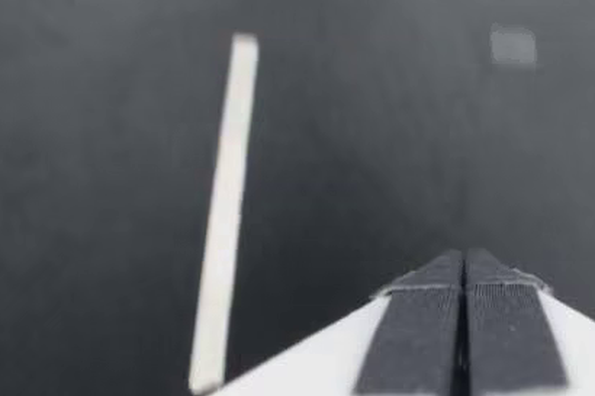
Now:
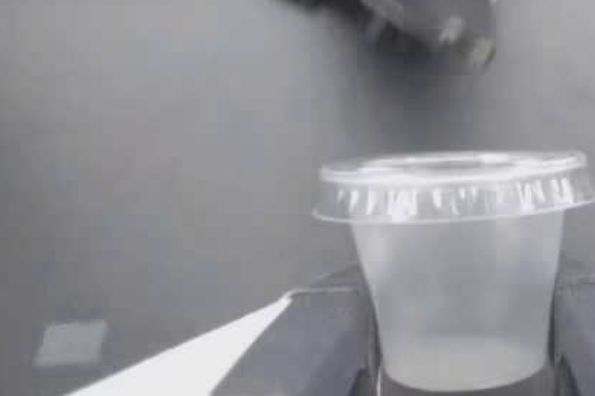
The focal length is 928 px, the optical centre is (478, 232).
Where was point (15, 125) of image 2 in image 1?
out of view
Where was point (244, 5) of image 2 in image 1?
out of view
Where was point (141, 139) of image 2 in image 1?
out of view
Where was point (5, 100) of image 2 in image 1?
out of view
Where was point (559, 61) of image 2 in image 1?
out of view
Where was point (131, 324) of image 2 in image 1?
out of view
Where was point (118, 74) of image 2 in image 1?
out of view
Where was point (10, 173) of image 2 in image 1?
out of view
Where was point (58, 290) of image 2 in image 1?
out of view
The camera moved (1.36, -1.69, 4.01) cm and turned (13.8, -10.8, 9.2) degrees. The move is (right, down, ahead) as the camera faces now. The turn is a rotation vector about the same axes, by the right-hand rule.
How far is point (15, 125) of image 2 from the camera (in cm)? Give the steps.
In image 1: out of view, so can't triangulate
Estimated depth ≈ 42.6 cm
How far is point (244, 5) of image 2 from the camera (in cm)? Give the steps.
In image 1: out of view, so can't triangulate
Estimated depth ≈ 49.3 cm
